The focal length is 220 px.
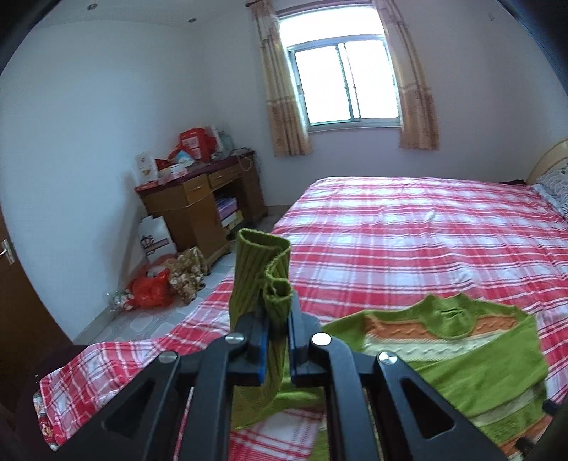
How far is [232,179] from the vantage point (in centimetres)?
194.8

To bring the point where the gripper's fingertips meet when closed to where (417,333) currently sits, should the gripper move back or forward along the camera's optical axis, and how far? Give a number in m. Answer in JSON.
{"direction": "forward", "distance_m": 0.159}

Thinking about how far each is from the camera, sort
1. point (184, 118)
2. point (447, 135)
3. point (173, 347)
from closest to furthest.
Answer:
point (173, 347) → point (447, 135) → point (184, 118)

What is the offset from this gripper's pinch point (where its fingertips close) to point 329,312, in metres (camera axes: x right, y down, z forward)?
(0.099, 0.099, 0.253)

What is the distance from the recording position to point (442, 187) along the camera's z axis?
888 millimetres

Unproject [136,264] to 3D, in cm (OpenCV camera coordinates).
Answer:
(-122.2, 19.5, 160.0)

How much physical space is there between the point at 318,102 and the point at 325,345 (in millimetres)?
2316

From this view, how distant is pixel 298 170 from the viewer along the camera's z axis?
219.2 centimetres

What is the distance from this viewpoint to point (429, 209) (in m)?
0.671

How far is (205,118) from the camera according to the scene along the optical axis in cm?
221.4

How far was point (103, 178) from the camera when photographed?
1262 mm

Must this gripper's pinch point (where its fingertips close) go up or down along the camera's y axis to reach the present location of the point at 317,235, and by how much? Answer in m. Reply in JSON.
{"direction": "up", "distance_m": 0.054}

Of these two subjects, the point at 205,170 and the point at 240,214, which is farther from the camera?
the point at 240,214

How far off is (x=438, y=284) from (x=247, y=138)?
7.600 feet

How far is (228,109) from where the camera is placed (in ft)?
6.920

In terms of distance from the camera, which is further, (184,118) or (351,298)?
(184,118)

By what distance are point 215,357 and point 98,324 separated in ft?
6.253

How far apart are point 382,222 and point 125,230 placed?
1.821 m

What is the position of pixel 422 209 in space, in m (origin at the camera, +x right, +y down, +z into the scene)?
(0.548, -0.122, 0.683)

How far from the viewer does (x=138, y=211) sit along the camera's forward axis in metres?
1.601

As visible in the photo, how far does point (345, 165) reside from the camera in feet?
6.520

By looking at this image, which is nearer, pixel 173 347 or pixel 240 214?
pixel 173 347

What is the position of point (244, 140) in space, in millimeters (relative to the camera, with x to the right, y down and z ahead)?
(-366, -1140, 2236)

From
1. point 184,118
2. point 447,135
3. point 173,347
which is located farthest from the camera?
point 184,118

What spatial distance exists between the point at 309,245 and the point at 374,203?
0.427 m

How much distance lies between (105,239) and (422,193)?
2109 mm

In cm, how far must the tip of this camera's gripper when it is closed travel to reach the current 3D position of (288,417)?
22.2
